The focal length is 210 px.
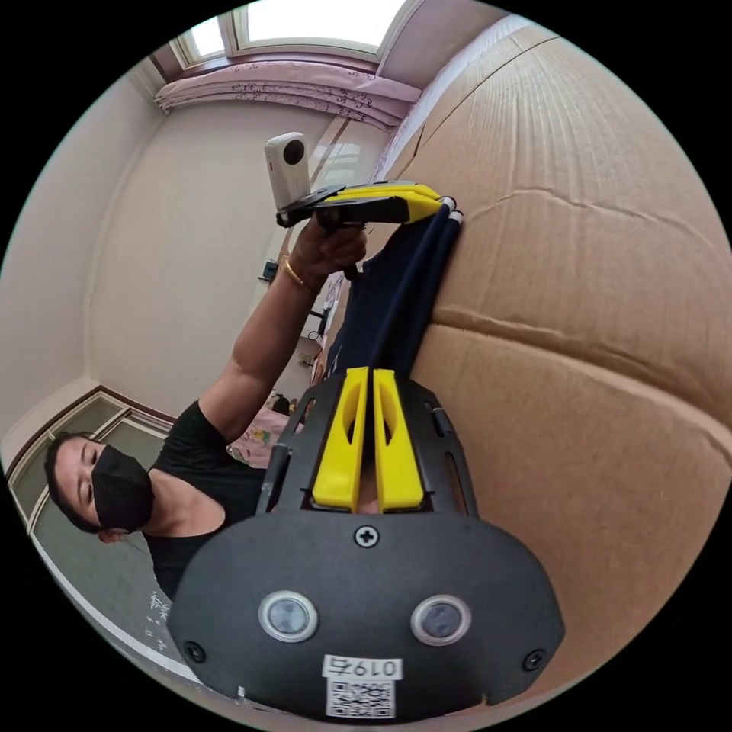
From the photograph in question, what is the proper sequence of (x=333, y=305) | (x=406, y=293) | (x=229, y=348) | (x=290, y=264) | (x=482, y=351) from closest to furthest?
(x=482, y=351)
(x=406, y=293)
(x=290, y=264)
(x=333, y=305)
(x=229, y=348)

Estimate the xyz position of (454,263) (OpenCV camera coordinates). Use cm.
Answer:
(9.3, -11.8, 19.9)

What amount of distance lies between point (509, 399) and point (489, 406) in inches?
0.65

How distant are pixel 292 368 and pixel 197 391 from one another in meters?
1.246

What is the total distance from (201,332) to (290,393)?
1259 mm

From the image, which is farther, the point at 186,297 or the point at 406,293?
the point at 186,297

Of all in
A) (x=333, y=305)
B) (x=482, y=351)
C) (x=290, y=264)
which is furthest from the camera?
(x=333, y=305)

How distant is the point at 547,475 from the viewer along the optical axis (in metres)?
0.079

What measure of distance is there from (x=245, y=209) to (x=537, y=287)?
2.742 meters

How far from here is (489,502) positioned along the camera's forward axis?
0.349ft

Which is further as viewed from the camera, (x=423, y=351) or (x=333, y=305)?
(x=333, y=305)

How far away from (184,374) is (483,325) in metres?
2.911

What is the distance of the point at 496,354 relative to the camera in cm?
13.4

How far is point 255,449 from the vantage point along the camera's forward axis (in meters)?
1.679

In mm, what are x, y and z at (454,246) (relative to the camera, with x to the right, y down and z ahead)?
(97, -143, 203)

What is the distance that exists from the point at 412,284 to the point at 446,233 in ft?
0.237

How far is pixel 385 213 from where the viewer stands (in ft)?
0.679

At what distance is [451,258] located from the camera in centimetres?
20.6

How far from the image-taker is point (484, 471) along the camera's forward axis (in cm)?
11.9

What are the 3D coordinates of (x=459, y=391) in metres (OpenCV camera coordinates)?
(0.074, 0.013, 0.163)

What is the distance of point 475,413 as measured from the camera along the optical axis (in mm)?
142

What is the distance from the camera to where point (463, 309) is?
0.173 metres

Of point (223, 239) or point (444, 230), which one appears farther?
point (223, 239)
